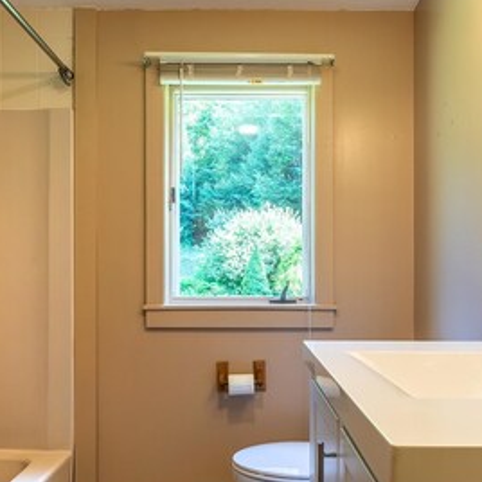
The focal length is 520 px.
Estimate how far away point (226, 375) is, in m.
2.100
